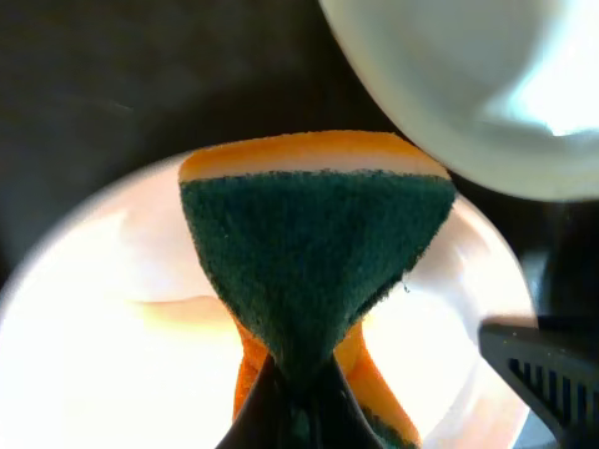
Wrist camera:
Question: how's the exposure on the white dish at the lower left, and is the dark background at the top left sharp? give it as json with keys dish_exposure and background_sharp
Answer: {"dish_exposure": "overexposed", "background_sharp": false}

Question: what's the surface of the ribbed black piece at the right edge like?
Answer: parallel raised ridges

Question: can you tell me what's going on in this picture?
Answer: a dark gripper seems to be pinching a green and orange sponge-like item above a round white dish, with another pale dish at the top right and a dark surface behind.

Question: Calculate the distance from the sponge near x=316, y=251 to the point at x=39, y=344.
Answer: approximately 5.1 inches

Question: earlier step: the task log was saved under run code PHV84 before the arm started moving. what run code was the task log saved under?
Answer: the task log was saved under run code PHV84.

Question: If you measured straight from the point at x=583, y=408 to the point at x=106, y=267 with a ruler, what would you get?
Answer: approximately 6.5 inches

